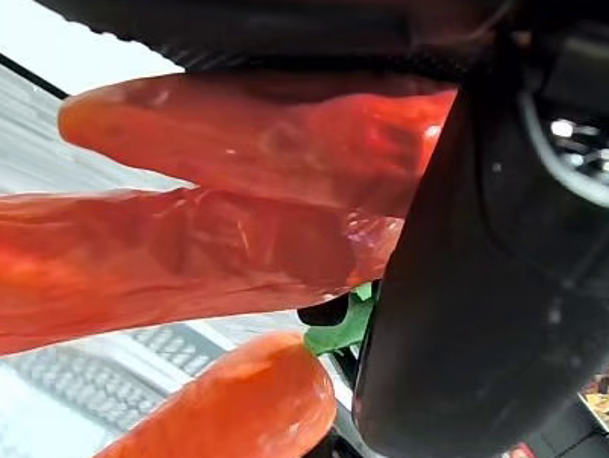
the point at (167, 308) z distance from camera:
10.5 cm
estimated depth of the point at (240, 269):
10.3 cm
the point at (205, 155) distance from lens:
9.2 cm
